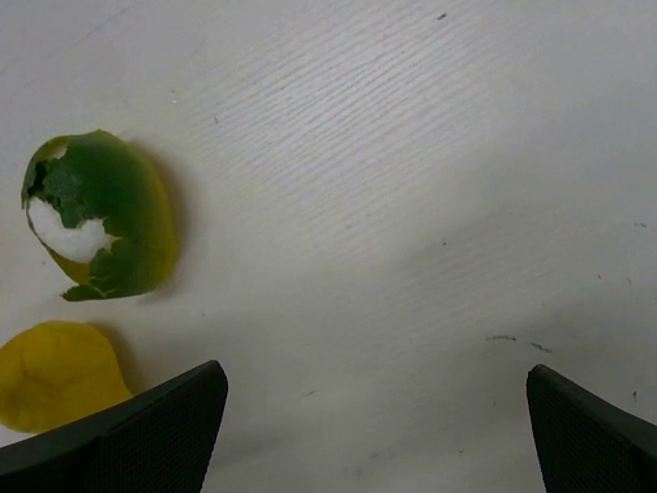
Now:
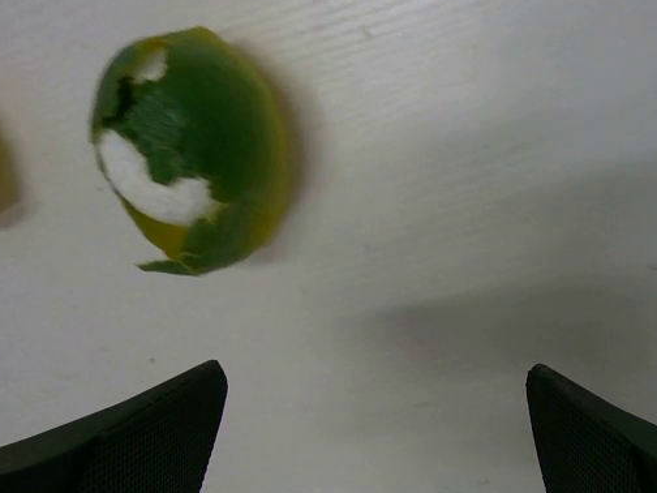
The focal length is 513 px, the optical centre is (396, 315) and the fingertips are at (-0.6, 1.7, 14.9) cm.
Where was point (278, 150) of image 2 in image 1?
[159, 203]
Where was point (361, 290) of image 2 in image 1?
[245, 306]
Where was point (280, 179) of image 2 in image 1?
[165, 224]
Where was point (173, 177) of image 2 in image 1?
[78, 221]
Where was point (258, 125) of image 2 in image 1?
[140, 184]
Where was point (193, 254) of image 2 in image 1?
[98, 278]
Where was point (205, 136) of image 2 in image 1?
[97, 189]
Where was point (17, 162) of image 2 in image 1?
out of view
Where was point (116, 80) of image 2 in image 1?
[35, 163]
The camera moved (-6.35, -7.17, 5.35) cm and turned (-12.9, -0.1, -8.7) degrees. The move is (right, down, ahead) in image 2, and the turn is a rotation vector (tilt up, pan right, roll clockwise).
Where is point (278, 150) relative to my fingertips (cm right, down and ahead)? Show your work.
Same point in image 1: (159, 203)
Lens distortion: small
Without the rotation = (159, 203) rotated by (12.9, 0.1, 8.7) degrees = (170, 35)
Parallax in y = 35 - 150 = -115 px
Pixels from centre = 35 - 315 = -280 px
Depth = (focal length * move down - pixels from centre * move ahead) / parallax = (513 * (-7.17) - (-280) * 5.35) / (-115) = (-3678.21 - (-1498)) / (-115) = -2180.21 / (-115) = 19.0 cm
Right of the camera = (x - centre x) * depth / focal length = (278 - 396) * 19.0 / 513 = -4.4 cm
Down from the camera = (y - centre y) * depth / focal length = (150 - 315) * 19.0 / 513 = -6.1 cm
Offset = (right, down, depth) - fingertips = (-4.4, -6.1, 19.0) - (-0.6, 1.7, 14.9) = (-3.8, -7.8, 4.1) cm
Between the fingers? no
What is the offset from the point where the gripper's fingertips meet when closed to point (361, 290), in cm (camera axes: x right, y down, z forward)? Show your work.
Same point in image 1: (245, 306)
Lens distortion: small
Without the rotation = (245, 306) rotated by (12.9, 0.1, 8.7) degrees = (253, 165)
Parallax in y = 165 - 290 = -125 px
Pixels from centre = 165 - 315 = -150 px
Depth = (focal length * move down - pixels from centre * move ahead) / parallax = (513 * (-7.17) - (-150) * 5.35) / (-125) = (-3678.21 - (-802.5)) / (-125) = -2875.71 / (-125) = 23.0 cm
Right of the camera = (x - centre x) * depth / focal length = (361 - 396) * 23.0 / 513 = -1.6 cm
Down from the camera = (y - centre y) * depth / focal length = (290 - 315) * 23.0 / 513 = -1.1 cm
Offset = (right, down, depth) - fingertips = (-1.6, -1.1, 23.0) - (-0.6, 1.7, 14.9) = (-1.0, -2.8, 8.1) cm
Between the fingers? no
